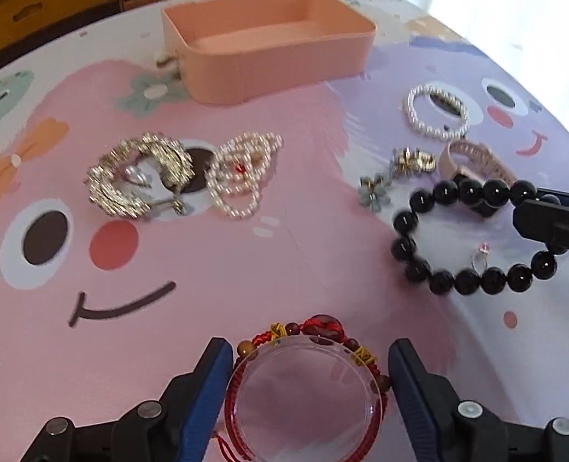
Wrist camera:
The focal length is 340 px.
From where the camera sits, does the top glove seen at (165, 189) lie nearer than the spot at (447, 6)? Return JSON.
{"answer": null}
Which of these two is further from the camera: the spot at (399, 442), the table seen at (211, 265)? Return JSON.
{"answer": "table seen at (211, 265)"}
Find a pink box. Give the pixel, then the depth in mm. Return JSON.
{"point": [266, 46], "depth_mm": 222}
